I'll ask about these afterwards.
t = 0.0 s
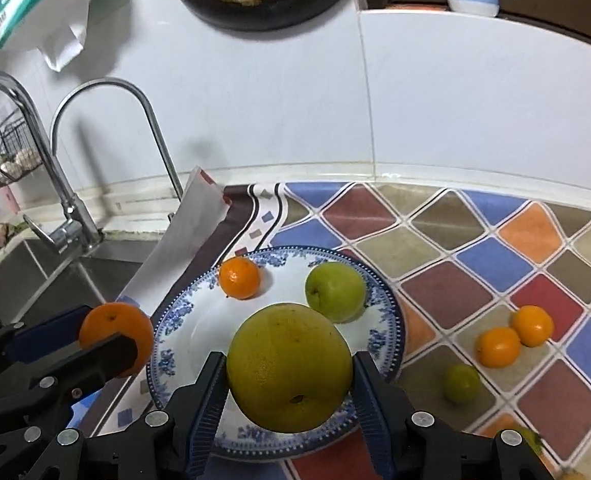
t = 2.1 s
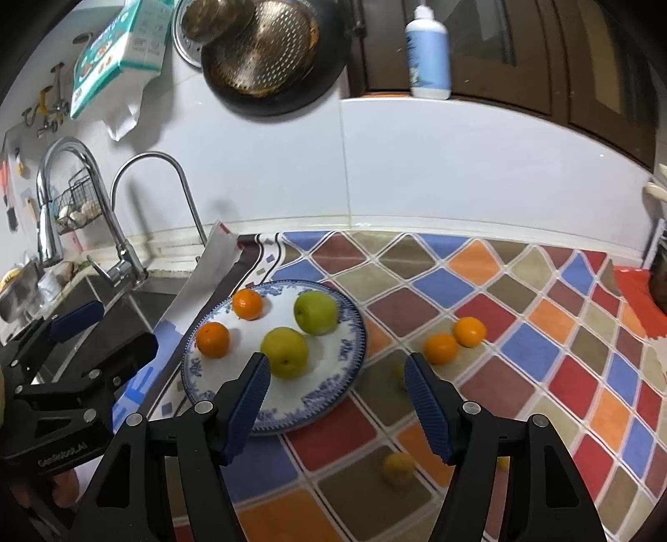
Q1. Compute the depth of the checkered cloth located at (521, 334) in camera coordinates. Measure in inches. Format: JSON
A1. {"answer_in": 9.9}

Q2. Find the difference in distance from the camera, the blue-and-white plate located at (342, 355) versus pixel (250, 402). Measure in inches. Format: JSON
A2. {"answer_in": 6.6}

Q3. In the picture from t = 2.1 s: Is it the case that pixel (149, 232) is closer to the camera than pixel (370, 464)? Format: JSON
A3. {"answer": false}

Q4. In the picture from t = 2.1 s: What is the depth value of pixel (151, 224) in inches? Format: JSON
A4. {"answer_in": 19.2}

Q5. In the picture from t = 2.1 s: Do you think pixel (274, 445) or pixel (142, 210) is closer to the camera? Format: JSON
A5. {"answer": "pixel (274, 445)"}

